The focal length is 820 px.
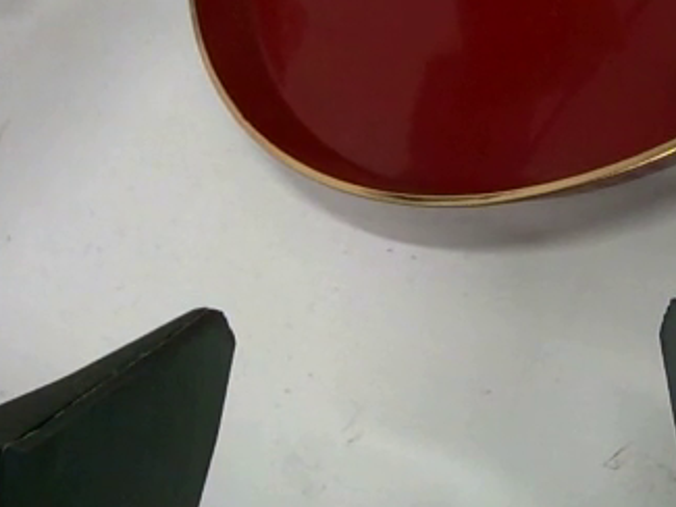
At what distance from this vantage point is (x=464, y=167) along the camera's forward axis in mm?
246

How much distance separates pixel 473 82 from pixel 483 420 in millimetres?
104

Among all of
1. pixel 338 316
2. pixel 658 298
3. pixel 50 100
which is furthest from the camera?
pixel 50 100

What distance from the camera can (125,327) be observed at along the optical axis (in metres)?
0.339

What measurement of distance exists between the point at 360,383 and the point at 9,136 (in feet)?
0.878

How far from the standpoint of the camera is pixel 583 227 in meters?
0.223

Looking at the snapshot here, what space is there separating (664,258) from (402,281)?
0.084 metres

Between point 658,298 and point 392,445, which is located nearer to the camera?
point 658,298

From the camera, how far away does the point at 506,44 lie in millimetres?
250

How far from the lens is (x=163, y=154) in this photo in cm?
35.4

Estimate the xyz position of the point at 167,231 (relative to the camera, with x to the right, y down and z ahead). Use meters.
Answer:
(-0.066, -0.009, 0.339)

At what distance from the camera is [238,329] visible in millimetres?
299

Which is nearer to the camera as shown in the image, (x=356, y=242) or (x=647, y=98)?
(x=647, y=98)

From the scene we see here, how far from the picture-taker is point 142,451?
0.378 feet

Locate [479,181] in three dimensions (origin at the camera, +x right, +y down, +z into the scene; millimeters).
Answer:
(42, -21, 241)

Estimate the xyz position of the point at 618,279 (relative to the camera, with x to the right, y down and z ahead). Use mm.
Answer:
(75, 7, 212)

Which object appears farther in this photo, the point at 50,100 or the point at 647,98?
the point at 50,100

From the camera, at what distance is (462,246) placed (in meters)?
0.247

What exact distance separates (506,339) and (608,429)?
0.129 ft

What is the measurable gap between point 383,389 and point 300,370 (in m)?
0.035

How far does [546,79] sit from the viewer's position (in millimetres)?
237

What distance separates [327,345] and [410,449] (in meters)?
0.047

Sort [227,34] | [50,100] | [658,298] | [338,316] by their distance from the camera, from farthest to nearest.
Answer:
[50,100], [227,34], [338,316], [658,298]
